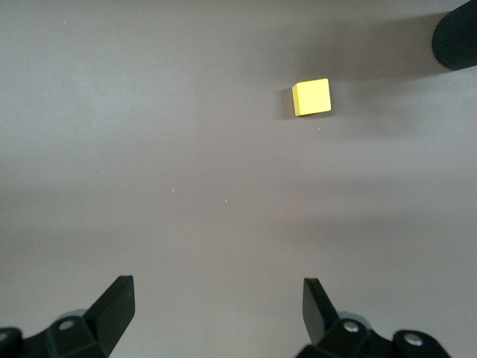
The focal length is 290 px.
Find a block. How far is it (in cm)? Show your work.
Pixel: (311, 98)
Endpoints: (309, 80), (313, 113)
Apparent size = √((313 - 309)² + (113 - 80)²) = 33 px
True size ≈ 5.0 cm
Distance = focal length · true size / apparent size = 290 · 5.0 / 33 = 43.9 cm
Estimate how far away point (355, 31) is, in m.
0.48
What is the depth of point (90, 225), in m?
0.55
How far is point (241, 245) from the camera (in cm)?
55.0
